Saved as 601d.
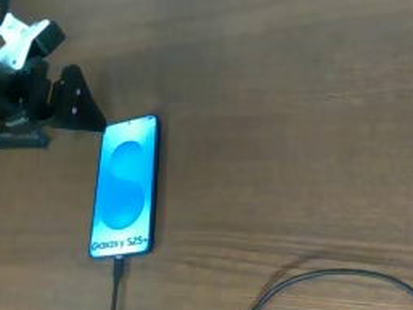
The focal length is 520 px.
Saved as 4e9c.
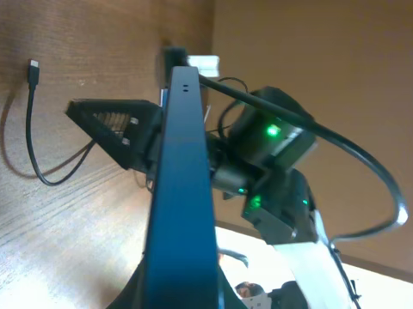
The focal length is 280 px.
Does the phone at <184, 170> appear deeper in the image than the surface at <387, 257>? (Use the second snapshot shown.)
No
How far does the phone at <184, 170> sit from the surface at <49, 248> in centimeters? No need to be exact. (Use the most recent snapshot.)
35 centimeters
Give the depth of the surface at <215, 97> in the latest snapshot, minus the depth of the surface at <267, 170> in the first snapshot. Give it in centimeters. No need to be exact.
49 centimeters
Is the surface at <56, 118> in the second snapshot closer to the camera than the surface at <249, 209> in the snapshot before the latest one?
Yes
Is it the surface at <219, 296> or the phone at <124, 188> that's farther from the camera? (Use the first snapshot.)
The phone at <124, 188>
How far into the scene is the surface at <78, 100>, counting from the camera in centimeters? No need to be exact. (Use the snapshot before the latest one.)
52 centimeters
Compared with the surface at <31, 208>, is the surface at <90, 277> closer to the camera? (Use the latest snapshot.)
No
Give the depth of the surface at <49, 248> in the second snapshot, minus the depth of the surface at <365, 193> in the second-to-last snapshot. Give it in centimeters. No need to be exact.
-11 centimeters
